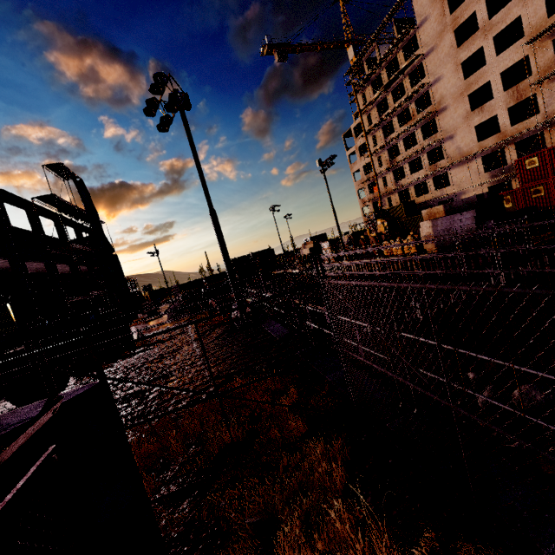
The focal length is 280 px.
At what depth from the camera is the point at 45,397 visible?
11.8ft

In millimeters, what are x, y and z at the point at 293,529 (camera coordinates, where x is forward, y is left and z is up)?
(2852, -165, -2589)

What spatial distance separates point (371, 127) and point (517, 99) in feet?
75.9

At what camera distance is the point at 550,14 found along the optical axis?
2891 cm

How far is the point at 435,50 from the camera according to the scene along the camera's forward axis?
37812 mm

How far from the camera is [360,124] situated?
58594mm

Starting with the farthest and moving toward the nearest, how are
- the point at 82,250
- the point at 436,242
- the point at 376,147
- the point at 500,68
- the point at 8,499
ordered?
the point at 376,147
the point at 500,68
the point at 82,250
the point at 436,242
the point at 8,499

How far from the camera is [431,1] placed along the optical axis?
120 feet

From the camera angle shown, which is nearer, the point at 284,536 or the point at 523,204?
the point at 284,536

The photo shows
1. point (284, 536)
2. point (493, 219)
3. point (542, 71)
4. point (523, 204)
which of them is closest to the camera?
point (284, 536)

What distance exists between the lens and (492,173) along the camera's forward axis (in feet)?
117

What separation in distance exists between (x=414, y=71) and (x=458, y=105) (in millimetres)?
11264

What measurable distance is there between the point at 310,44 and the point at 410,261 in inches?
2698

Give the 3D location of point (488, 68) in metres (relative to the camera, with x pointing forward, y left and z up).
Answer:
(32.75, -24.92, 24.61)

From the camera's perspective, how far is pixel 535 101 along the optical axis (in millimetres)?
34719

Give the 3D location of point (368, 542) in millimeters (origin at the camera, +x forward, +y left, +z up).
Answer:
(2650, -874, -2530)

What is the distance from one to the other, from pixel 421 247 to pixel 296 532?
21.8m

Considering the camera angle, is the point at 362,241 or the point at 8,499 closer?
the point at 8,499

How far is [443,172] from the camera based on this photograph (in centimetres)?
4194

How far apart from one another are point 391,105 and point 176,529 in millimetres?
58334

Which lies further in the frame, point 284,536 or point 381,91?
point 381,91

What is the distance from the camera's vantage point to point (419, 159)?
1972 inches

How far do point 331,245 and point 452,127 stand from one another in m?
25.2
